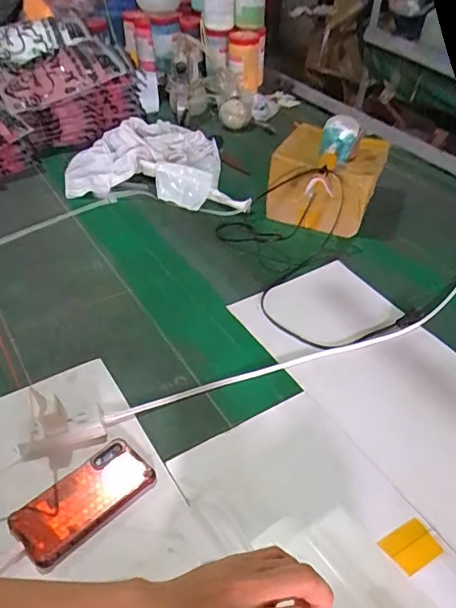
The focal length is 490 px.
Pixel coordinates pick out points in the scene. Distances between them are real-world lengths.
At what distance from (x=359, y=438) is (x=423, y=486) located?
9.7 cm

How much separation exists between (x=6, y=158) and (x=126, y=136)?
11.23 inches

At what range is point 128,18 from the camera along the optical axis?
1.679 metres

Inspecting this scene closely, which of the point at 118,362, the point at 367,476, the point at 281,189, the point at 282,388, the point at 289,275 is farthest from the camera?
the point at 281,189

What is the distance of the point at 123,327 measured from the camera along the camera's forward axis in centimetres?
84.3

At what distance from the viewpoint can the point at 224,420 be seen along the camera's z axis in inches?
26.82

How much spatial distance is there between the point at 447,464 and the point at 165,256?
0.611 metres

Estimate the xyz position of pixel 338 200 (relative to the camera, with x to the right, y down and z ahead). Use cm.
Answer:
(21.5, -19.8, 97.0)

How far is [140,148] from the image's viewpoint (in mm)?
1248

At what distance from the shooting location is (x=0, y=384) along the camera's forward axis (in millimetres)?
796

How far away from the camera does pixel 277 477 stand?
61.2cm

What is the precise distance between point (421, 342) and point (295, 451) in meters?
0.301

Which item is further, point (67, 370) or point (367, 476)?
point (67, 370)

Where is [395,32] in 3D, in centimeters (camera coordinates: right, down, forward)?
(62.6, -100.2, 191.3)

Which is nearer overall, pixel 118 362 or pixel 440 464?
pixel 440 464

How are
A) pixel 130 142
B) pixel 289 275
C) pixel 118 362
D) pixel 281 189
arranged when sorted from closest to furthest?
1. pixel 118 362
2. pixel 289 275
3. pixel 281 189
4. pixel 130 142

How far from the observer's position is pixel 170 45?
5.544ft

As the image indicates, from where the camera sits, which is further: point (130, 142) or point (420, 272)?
point (130, 142)

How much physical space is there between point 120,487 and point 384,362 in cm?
42.9

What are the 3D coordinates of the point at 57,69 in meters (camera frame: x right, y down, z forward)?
(-0.415, -0.567, 1.260)

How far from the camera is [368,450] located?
0.629 m

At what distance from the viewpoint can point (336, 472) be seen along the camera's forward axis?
0.611 m

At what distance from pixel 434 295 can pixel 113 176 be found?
767 millimetres
